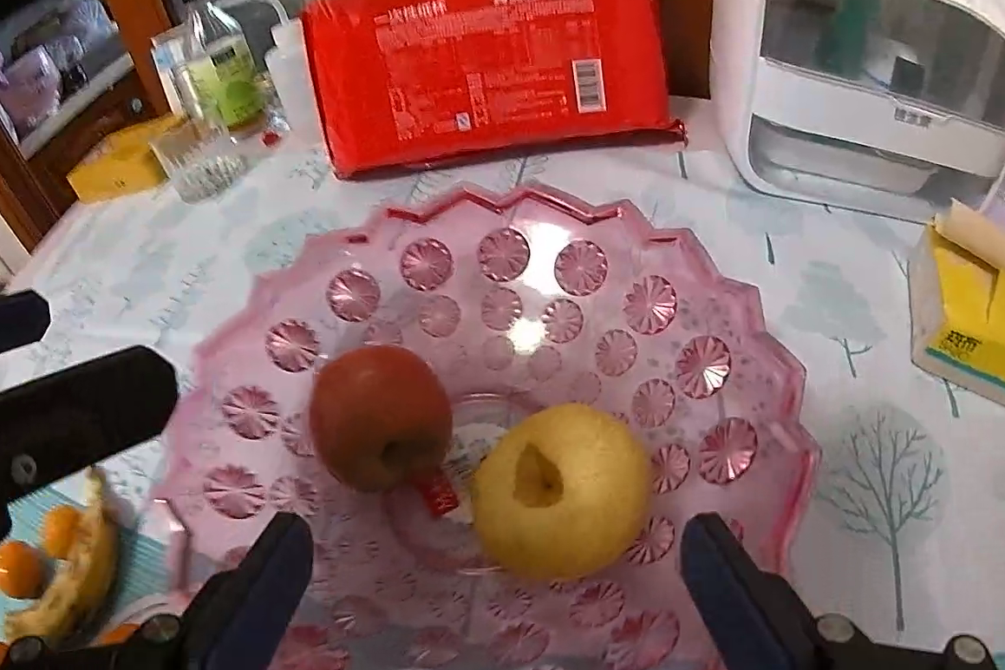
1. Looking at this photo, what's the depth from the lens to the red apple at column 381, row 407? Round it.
roughly 22 cm
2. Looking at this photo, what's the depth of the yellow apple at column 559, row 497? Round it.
roughly 18 cm
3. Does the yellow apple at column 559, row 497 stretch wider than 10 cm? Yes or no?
no
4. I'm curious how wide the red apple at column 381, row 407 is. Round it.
roughly 6 cm
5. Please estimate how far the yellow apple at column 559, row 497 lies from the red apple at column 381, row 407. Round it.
roughly 8 cm
